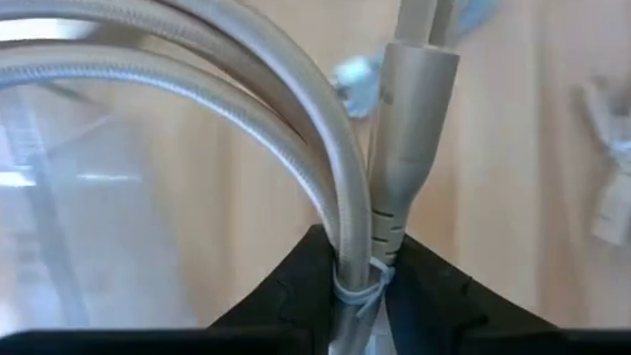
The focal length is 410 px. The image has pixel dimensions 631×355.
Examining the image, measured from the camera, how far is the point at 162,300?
28.0 cm

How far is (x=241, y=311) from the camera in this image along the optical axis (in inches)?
2.52

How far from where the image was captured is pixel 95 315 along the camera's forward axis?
28.8 centimetres

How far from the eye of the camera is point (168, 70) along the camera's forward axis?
84 mm

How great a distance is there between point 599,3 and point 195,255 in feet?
0.986

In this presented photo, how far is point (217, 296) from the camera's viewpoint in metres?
0.273

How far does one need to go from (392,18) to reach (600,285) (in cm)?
20.5

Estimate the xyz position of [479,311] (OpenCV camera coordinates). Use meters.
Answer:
(0.026, 0.021, 0.063)

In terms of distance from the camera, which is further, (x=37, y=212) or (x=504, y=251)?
(x=37, y=212)

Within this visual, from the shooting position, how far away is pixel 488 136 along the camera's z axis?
24.7cm

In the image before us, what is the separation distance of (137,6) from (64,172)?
26.7 centimetres

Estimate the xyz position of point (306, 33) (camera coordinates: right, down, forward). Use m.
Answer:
(-0.006, -0.096, 0.271)

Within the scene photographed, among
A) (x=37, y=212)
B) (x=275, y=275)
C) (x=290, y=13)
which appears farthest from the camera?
(x=37, y=212)

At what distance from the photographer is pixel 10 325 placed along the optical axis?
301 millimetres

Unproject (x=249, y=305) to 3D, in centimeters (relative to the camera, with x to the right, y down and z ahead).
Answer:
(-1.1, 2.1, 6.6)

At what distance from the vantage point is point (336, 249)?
90 mm

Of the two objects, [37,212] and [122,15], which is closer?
[122,15]

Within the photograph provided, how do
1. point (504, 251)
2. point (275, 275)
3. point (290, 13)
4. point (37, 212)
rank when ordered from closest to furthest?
point (275, 275) < point (504, 251) < point (290, 13) < point (37, 212)

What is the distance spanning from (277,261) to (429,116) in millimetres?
200

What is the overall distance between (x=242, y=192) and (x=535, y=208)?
0.184 meters

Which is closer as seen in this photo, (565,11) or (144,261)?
(565,11)

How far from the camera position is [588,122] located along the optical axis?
23.7 cm

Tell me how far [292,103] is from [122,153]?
0.242 m
